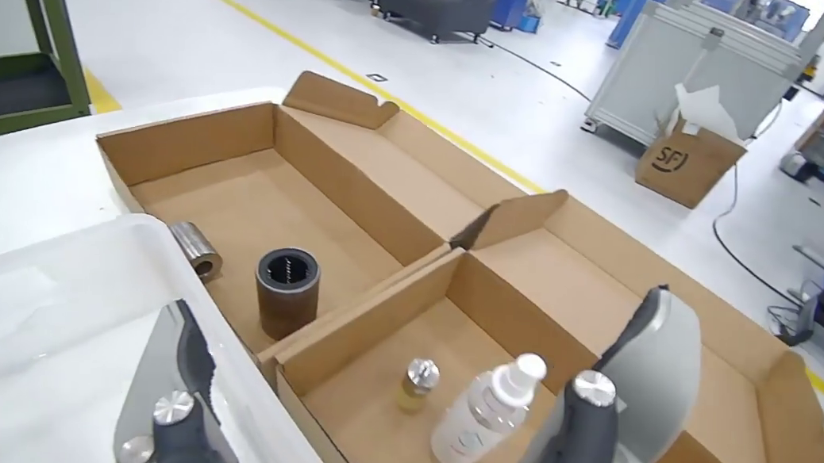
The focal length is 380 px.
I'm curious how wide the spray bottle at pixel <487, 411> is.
I'd estimate 1.6 inches.
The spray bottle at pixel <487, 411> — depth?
The spray bottle at pixel <487, 411> sits about 9.0 inches away.
